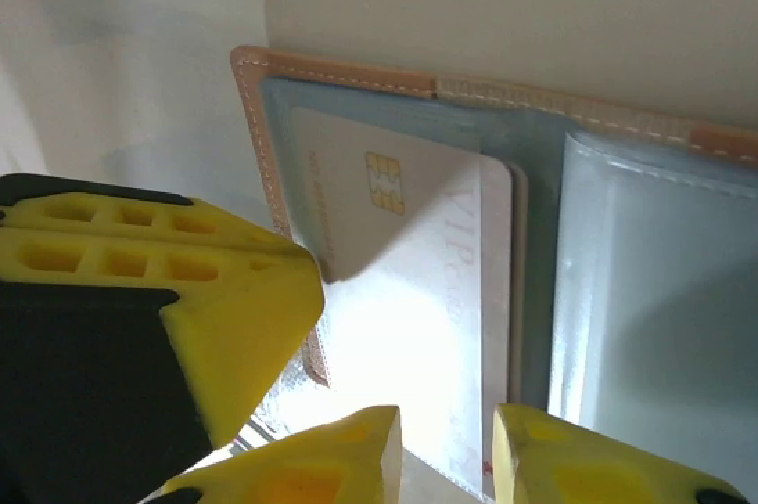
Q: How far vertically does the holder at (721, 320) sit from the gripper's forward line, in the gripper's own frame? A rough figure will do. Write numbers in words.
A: three centimetres up
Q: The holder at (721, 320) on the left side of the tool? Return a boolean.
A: false
